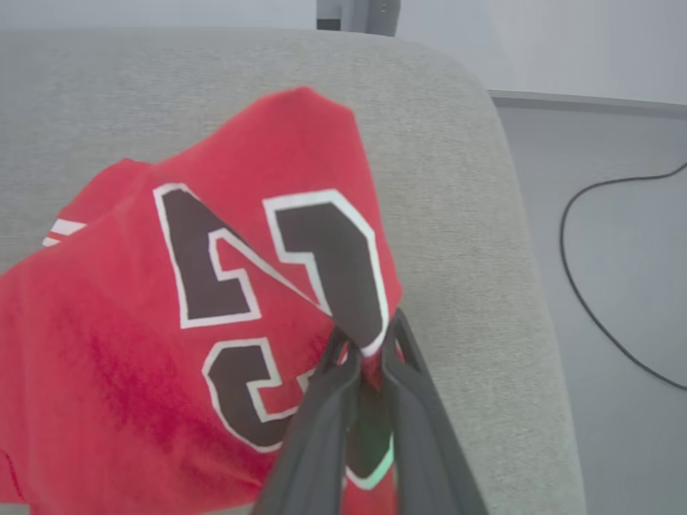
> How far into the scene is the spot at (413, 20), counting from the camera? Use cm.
50.6
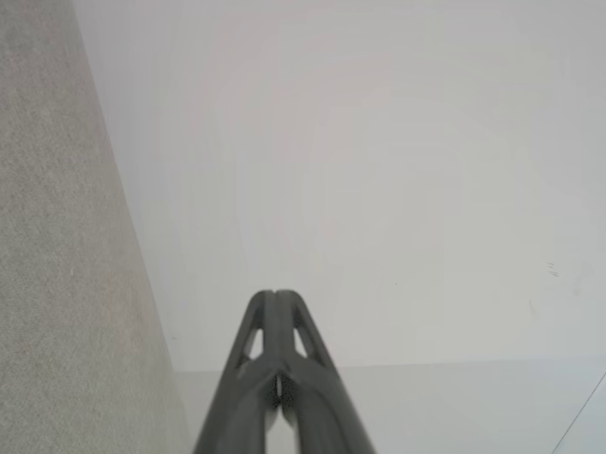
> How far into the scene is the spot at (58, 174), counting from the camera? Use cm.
26.5
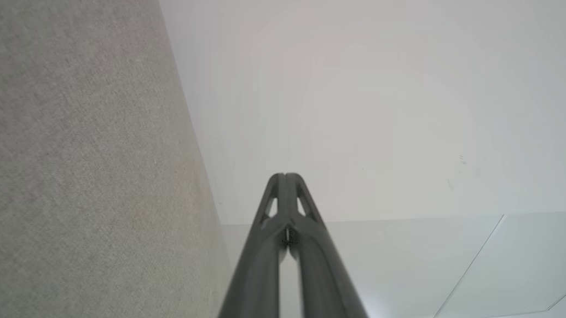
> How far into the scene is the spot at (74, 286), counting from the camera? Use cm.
18.1
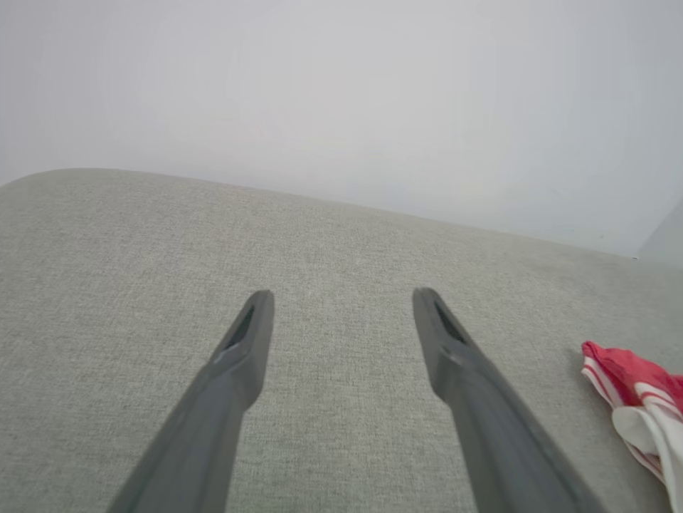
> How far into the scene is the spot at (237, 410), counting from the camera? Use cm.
7.6
